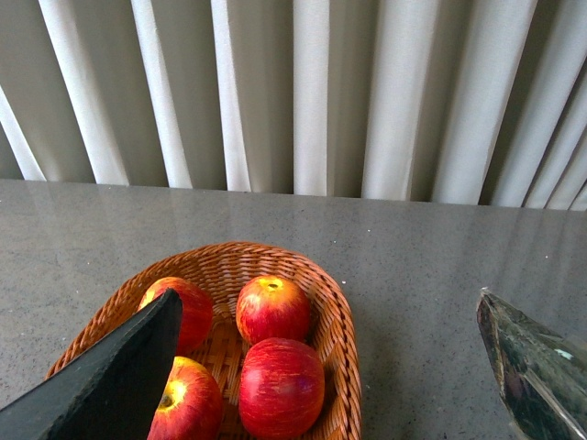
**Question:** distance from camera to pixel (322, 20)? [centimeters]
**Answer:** 52.8 cm

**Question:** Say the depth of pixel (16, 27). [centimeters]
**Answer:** 60.1 cm

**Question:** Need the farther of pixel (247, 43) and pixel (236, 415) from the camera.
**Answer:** pixel (247, 43)

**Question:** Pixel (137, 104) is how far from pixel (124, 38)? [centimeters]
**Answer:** 11.3 cm

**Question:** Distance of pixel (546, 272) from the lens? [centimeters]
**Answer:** 50.5 cm

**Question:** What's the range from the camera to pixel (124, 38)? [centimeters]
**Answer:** 61.0 cm

